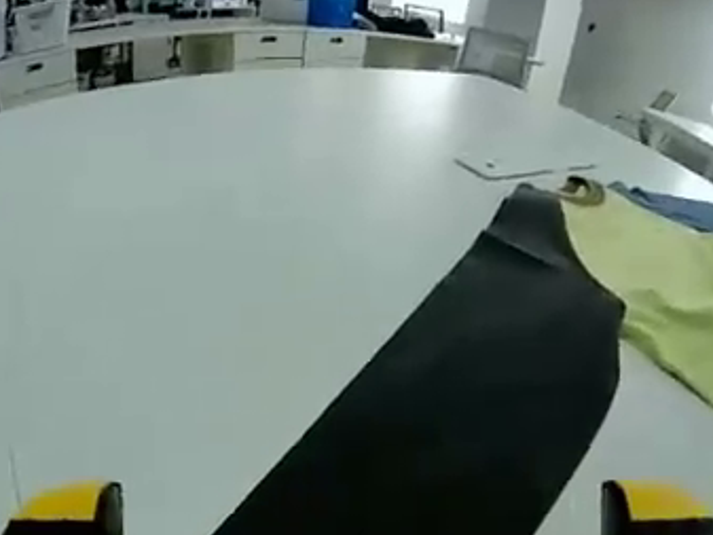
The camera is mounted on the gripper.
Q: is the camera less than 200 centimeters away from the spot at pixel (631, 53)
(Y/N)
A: N.
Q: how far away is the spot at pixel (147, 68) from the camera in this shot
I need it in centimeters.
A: 390.3 centimeters.
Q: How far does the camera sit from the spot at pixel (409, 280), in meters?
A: 0.281 meters.
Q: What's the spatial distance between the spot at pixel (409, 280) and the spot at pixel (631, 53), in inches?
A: 207.3 inches.
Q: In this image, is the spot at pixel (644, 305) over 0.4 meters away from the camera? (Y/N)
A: N.
